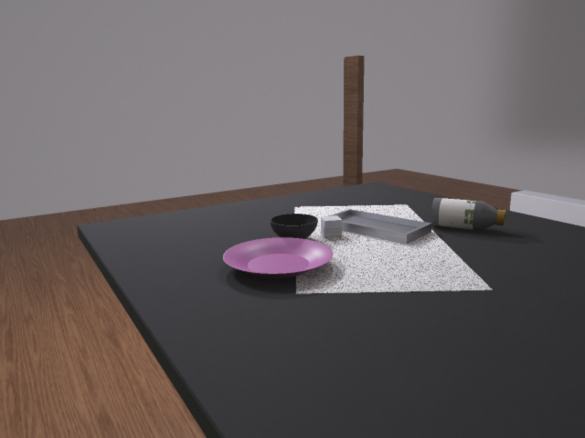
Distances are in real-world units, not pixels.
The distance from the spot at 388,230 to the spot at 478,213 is 179 mm.
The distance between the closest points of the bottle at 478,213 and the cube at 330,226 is 183 mm.
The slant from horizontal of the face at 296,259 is 1 degree.
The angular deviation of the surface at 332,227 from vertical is 0 degrees.
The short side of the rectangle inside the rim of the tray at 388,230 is 82 mm.
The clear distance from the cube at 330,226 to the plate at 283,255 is 81 mm.
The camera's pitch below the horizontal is 15 degrees.
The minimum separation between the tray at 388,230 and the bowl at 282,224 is 59 mm.
